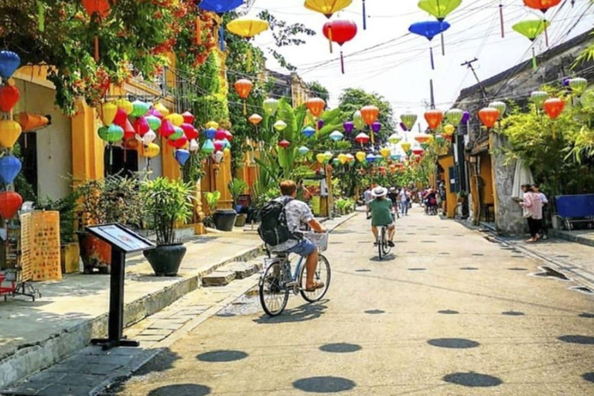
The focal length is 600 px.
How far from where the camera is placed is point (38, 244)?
933 centimetres

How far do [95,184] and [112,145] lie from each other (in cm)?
377

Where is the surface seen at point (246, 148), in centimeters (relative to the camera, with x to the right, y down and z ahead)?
(-235, -228, 2786)

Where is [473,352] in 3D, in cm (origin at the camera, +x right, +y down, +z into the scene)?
(176, 153, 596)

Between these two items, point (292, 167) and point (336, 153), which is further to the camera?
point (336, 153)

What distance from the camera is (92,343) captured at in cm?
676

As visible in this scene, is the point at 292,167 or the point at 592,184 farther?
the point at 292,167

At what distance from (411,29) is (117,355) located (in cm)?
653

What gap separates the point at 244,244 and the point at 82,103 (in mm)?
6489

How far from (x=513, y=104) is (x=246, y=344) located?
17.5 metres

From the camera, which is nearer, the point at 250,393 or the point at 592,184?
the point at 250,393

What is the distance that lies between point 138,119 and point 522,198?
12.7 metres

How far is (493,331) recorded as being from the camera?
270 inches

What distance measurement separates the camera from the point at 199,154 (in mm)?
20219

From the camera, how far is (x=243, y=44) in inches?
885

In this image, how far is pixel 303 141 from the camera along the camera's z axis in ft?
87.0

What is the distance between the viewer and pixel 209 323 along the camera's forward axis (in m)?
7.86

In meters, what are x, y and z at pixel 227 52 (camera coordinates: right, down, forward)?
(-2.80, -5.81, 24.05)

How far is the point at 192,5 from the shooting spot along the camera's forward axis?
29.0 feet

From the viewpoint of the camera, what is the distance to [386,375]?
17.3 feet

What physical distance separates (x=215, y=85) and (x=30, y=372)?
52.6 feet

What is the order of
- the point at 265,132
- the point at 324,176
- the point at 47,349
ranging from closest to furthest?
the point at 47,349, the point at 265,132, the point at 324,176

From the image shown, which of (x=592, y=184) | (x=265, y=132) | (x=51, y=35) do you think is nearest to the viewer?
(x=51, y=35)
